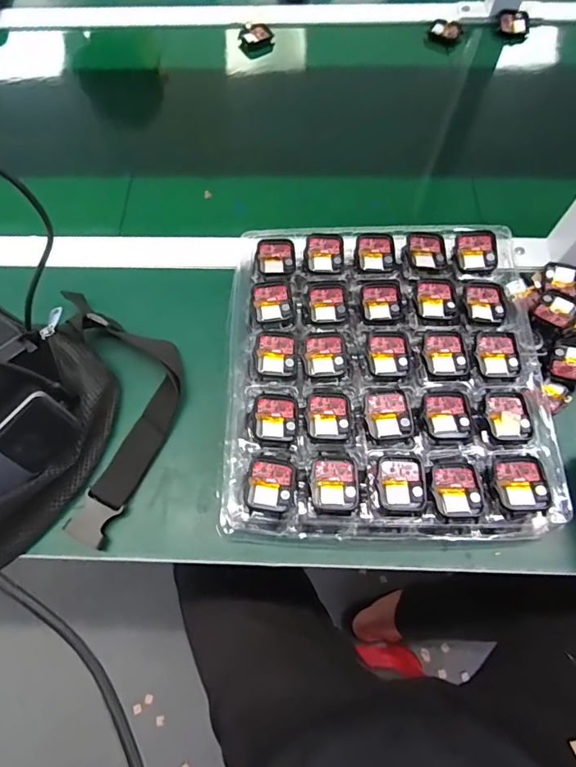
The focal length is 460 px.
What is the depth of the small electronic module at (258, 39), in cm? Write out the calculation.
Edges: (237, 37), (274, 37)
Physical size ~ 5.3 cm
Size in the image = 274 - 237 = 37 px
Distance from the camera = focal length * physical size / size in the image = 460 * 5.3 / 37 = 65.9 cm
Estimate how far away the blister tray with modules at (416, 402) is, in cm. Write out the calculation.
Edges: (221, 483), (568, 485)
Physical size ~ 31.6 cm
Size in the image = sqrt((568 - 221)**2 + (485 - 483)**2) = 347 px
Distance from the camera = focal length * physical size / size in the image = 460 * 31.6 / 347 = 41.9 cm
